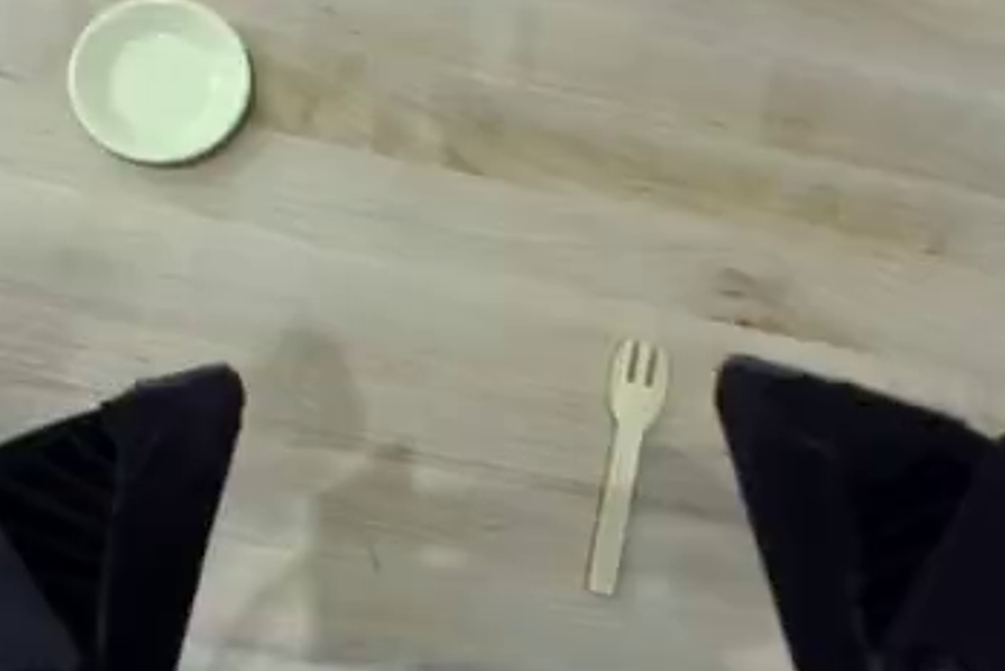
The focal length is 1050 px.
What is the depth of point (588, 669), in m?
0.452
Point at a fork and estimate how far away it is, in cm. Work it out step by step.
Pixel: (623, 499)
Edges: (602, 595), (644, 342)
Size in the image = √((644 − 602)² + (595 − 342)²) = 256 px
True size ≈ 11.4 cm
Depth = focal length × true size / size in the image = 1050 × 11.4 / 256 = 46.8 cm
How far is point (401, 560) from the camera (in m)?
0.452
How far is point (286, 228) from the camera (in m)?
0.474
